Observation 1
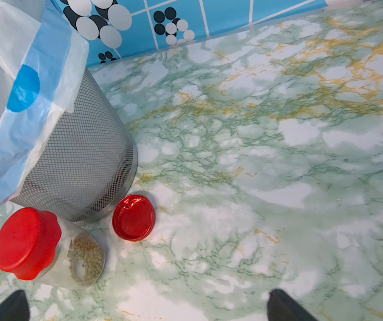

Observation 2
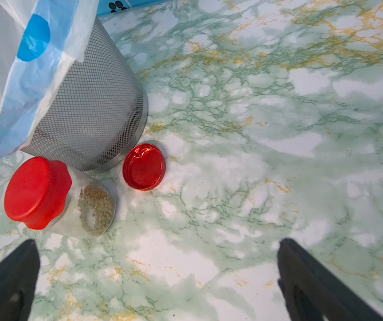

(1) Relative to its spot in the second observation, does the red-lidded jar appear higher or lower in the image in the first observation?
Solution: lower
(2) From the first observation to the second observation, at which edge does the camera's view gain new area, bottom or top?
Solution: bottom
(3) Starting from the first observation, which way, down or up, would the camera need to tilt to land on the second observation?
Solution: down
